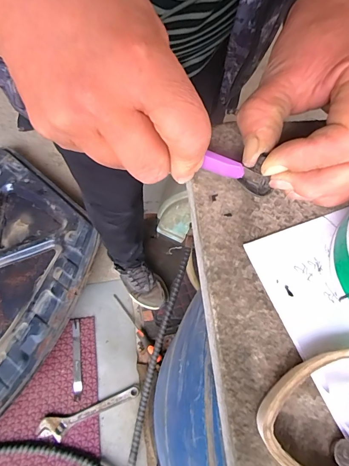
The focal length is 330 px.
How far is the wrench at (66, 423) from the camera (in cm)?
93.9
